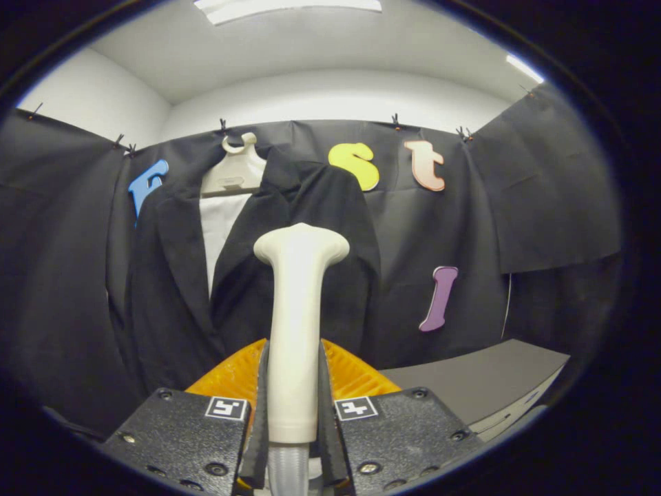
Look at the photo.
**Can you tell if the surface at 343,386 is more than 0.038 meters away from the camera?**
Yes.

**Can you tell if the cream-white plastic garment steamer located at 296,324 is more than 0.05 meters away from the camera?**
Yes.

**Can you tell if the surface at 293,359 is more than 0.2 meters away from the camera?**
No.

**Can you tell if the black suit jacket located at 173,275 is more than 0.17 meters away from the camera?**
Yes.

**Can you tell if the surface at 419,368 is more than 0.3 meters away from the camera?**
Yes.

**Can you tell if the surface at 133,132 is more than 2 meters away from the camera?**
No.

